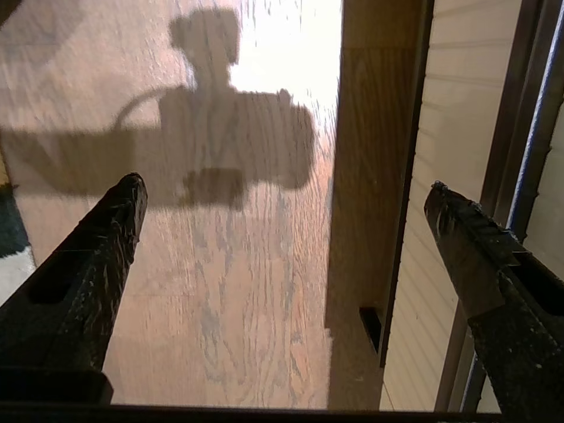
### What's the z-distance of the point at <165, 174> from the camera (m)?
0.44

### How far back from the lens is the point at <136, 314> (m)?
0.51

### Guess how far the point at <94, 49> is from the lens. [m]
0.39

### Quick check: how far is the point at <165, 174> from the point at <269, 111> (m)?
0.14

